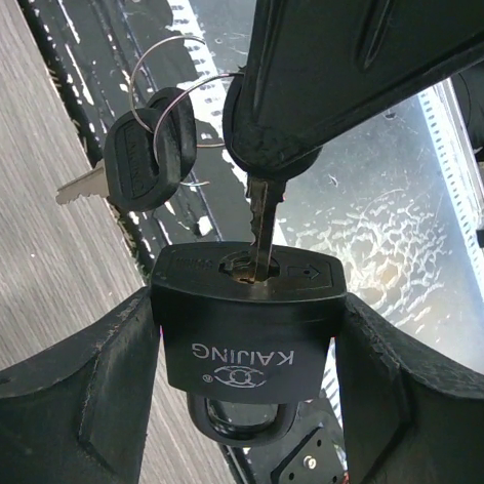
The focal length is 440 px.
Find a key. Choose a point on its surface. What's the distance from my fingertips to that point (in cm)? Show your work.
Where the fingertips would meet: at (242, 302), depth ~ 14.9 cm
Key: at (136, 184), depth ~ 11.4 cm
Ahead = object depth - fingertip depth = 11.4 - 14.9 = -3.5 cm
Right of the fingertips ~ -2.7 cm
Down from the fingertips ~ -3.4 cm
Straight-line distance = sqrt(ahead**2 + right**2 + down**2) = sqrt((-3.5)**2 + (-2.7)**2 + (-3.4)**2) = 5.6 cm
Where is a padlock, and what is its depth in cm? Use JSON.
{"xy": [248, 332], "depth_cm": 12.5}
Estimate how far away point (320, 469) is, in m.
0.388
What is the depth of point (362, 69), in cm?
9.0
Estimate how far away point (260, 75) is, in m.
0.096
